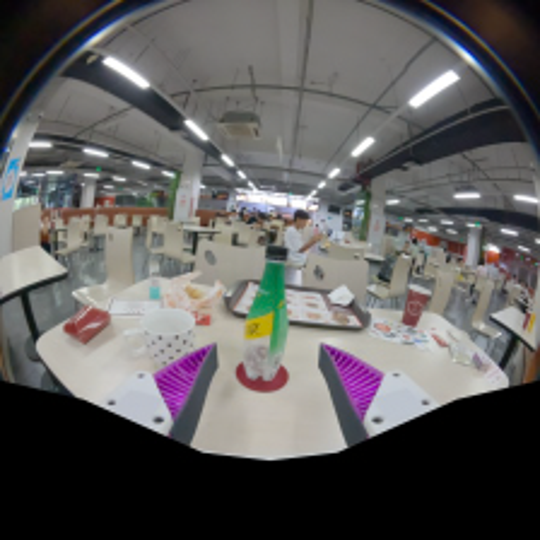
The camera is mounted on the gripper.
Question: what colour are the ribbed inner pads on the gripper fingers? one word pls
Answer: Purple

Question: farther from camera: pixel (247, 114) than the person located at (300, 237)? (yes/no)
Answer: Yes.

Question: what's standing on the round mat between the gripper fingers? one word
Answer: Bottle

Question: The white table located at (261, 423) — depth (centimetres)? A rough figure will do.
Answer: Depth: 22 cm.

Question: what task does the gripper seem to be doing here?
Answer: It seems to be placing a drink on a coaster or picking it up from there.

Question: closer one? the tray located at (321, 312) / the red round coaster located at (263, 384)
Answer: Going with the red round coaster.

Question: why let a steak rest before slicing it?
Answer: Resting lets the juices settle so less of them run out when you cut it.

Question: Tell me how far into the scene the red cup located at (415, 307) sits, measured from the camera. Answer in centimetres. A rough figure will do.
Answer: Approximately 54 cm.

